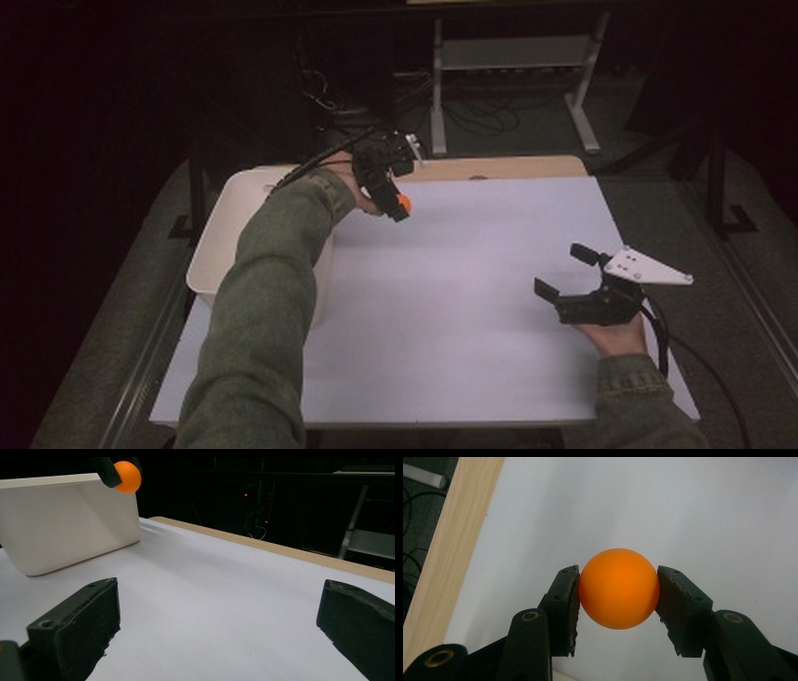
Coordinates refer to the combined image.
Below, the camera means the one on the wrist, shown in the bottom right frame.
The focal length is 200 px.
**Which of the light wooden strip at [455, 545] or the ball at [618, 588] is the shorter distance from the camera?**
That's the ball.

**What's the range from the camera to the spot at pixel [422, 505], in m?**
1.124 metres.

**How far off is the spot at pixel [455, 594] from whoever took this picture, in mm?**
Depth: 315 millimetres.

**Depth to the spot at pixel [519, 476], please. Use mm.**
Approximately 289 millimetres.

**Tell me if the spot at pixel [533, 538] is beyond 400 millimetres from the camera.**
no

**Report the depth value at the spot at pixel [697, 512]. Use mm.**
249 millimetres, roughly.

